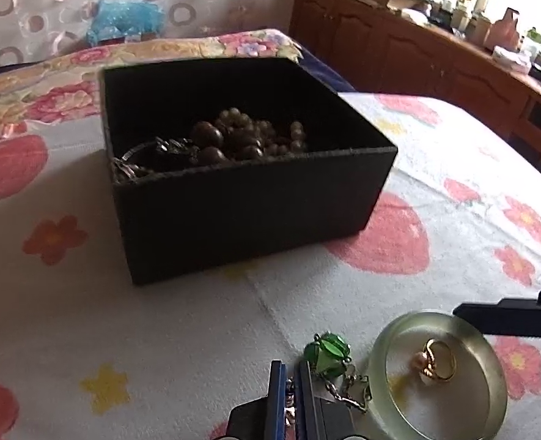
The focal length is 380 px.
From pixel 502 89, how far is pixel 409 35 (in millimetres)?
492

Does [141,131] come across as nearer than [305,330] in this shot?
No

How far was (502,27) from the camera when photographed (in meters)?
1.216

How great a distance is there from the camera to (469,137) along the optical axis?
35.6cm

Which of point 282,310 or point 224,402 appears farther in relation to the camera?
point 282,310

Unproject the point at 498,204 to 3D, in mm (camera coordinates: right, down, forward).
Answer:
(183, -18, 266)

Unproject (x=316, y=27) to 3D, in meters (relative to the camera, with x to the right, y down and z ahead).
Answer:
(0.242, -1.093, 1.911)

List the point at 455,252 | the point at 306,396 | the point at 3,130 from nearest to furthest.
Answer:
the point at 306,396, the point at 455,252, the point at 3,130

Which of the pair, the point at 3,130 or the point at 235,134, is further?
the point at 3,130

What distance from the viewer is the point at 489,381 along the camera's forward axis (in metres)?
0.140

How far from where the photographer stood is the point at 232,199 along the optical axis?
0.148 meters

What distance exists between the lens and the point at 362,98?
36.5 cm

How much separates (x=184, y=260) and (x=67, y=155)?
0.447 feet

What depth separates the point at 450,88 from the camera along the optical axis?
4.261 feet

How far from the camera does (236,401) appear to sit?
0.417 feet

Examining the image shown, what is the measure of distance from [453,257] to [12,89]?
4.101 feet

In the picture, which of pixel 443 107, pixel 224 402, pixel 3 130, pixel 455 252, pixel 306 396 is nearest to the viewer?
pixel 306 396

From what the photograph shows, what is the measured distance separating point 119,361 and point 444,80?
152.6 cm

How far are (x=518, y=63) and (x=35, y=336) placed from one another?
1534mm

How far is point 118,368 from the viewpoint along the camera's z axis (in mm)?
129

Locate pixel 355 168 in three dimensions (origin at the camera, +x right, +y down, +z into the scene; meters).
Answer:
(0.038, -0.024, 0.166)

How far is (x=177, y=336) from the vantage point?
14.4cm

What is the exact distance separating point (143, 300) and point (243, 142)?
97mm
